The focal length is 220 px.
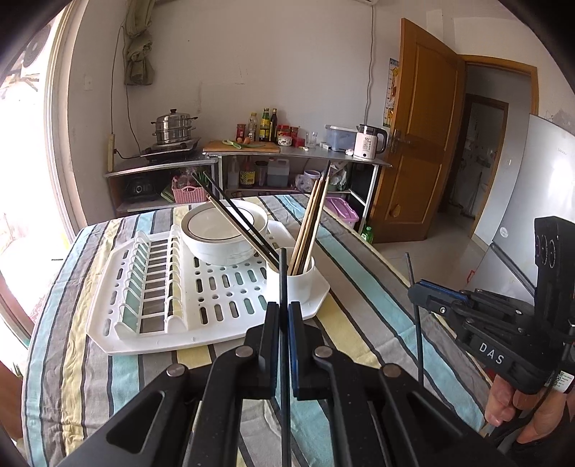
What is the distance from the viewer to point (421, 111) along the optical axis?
115.9 cm

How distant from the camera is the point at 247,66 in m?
1.146

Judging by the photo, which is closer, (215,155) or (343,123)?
(215,155)

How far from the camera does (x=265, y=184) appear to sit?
159.3 centimetres

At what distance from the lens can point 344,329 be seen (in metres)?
0.303

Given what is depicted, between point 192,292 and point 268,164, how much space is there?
1.365 meters

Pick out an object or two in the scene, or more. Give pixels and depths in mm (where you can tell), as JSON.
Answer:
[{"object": "black chopstick", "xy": [284, 280]}, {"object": "striped worktop", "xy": [359, 309], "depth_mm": 336}, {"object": "white drying rack", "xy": [216, 298], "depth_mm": 328}]

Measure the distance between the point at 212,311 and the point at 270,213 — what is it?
1.110 ft

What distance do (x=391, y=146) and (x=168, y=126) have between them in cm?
147.5

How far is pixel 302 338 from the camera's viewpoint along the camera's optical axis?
0.088m

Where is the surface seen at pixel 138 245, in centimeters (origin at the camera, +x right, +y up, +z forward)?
(-31.9, 1.3, 40.6)

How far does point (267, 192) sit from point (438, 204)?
1.629 m

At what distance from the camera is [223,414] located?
1.92 inches

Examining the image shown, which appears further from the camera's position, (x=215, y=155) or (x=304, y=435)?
(x=215, y=155)

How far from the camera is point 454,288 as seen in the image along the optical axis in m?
1.420

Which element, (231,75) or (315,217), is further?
(231,75)

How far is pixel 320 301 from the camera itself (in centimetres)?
32.0

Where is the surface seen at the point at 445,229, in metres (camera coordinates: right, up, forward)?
(2.084, 0.285, 2.308)
